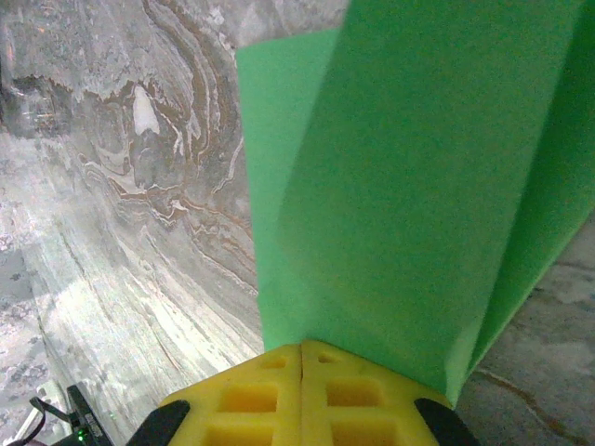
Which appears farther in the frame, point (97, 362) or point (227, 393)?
point (97, 362)

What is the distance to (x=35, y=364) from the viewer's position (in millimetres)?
614

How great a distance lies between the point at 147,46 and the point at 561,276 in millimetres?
130

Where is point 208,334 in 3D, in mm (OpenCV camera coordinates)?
(-34, 42, 137)

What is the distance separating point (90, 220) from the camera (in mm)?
222

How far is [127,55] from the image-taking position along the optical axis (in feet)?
0.436

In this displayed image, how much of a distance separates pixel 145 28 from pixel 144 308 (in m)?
0.130

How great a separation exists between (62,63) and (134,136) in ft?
0.298

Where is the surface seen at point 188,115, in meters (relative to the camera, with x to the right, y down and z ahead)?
(-0.034, -0.033, 0.111)

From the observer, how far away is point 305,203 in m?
0.080

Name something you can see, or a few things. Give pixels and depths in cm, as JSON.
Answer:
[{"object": "paper plane", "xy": [408, 186], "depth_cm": 6.1}]

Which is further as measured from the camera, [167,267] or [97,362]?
[97,362]

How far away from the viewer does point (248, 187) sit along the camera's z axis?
0.098 metres

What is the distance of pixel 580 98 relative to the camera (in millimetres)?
43

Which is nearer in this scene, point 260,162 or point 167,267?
point 260,162

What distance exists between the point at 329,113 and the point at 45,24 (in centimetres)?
21.2

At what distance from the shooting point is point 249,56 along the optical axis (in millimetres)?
84

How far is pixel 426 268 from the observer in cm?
6.2
